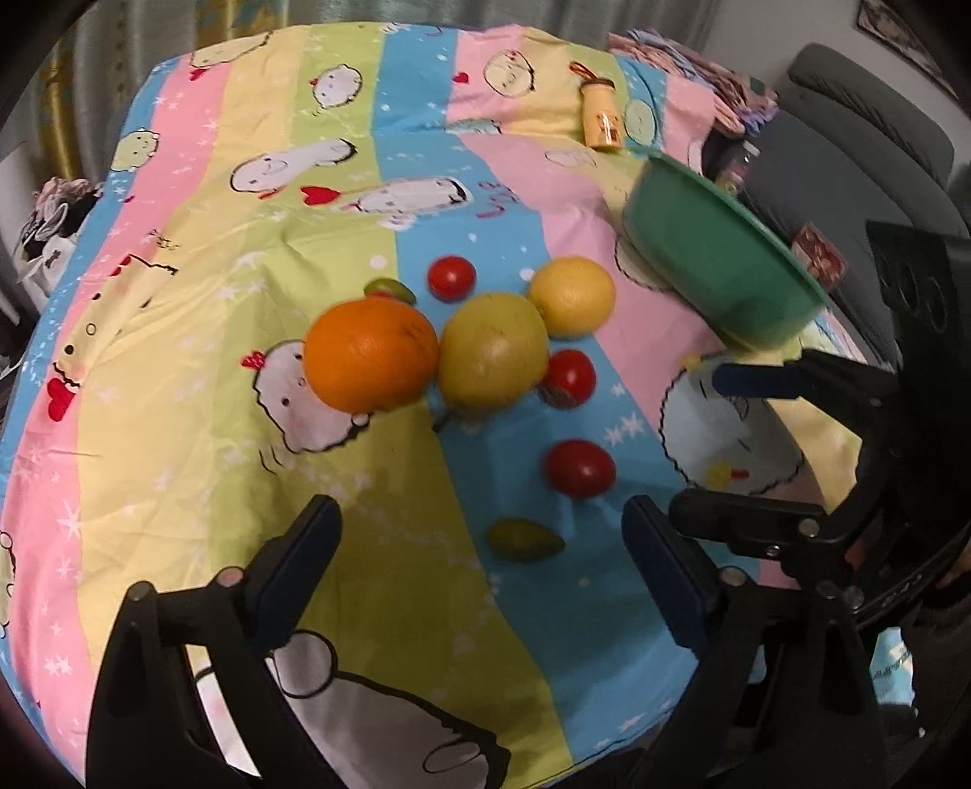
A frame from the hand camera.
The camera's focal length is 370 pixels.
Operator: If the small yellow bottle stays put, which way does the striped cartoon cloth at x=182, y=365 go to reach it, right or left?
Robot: right
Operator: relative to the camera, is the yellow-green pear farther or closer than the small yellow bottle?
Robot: closer
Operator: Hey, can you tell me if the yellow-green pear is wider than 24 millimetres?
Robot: yep
